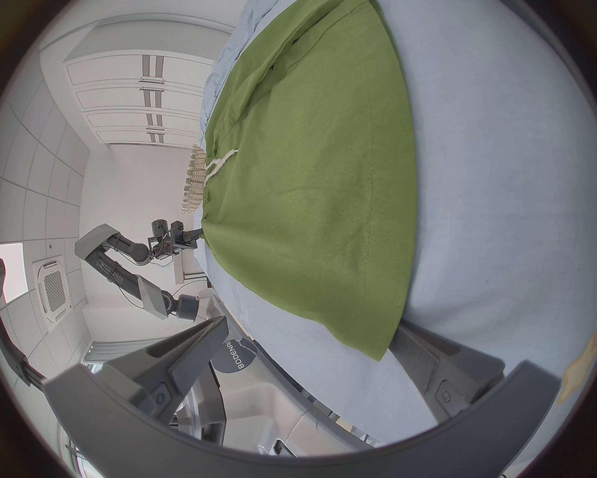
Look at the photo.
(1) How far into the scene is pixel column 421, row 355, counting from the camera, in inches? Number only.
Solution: 1.8
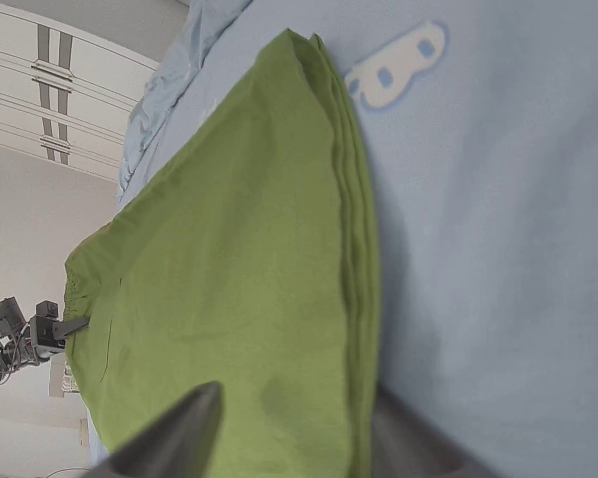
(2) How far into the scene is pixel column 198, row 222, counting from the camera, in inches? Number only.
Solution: 6.6
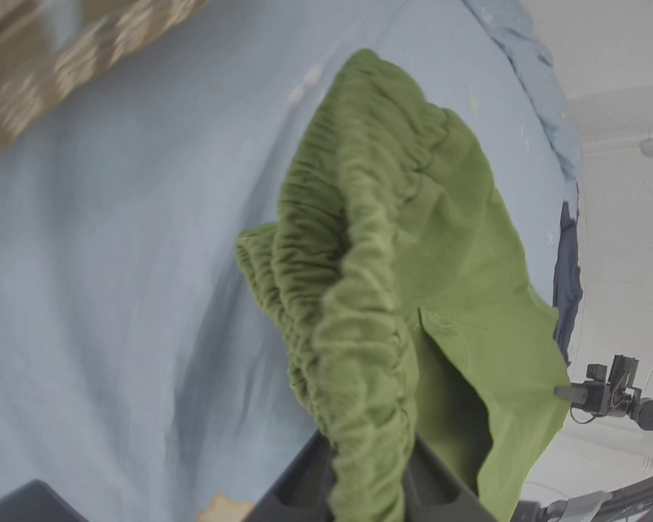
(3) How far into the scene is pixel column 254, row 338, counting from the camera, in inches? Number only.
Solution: 4.3
